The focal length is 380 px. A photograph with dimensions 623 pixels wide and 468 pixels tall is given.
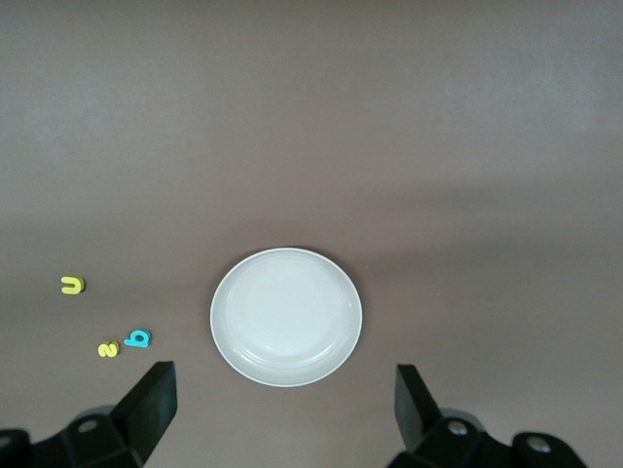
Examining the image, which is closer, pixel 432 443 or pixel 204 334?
pixel 432 443

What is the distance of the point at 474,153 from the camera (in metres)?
0.476

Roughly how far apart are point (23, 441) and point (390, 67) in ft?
1.515

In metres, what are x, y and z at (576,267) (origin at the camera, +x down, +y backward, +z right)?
(0.045, -0.520, 0.366)

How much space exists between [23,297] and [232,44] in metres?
0.424

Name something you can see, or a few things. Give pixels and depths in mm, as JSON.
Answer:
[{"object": "beige plate", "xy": [286, 316], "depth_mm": 514}]

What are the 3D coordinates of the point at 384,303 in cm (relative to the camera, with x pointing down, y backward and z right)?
(9.4, -51.9, 9.8)

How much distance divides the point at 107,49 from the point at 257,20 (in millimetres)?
175

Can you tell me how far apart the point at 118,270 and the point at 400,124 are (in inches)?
16.05

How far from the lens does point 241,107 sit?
450 mm

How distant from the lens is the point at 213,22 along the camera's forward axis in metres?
0.427

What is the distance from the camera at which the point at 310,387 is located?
545 mm

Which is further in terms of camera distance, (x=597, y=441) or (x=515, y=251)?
(x=597, y=441)

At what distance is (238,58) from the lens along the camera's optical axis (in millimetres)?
437

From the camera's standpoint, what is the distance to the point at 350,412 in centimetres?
55.8

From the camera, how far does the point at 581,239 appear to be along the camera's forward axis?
51.1 cm

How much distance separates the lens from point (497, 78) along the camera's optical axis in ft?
1.497

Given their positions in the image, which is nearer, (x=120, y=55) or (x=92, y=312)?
(x=120, y=55)
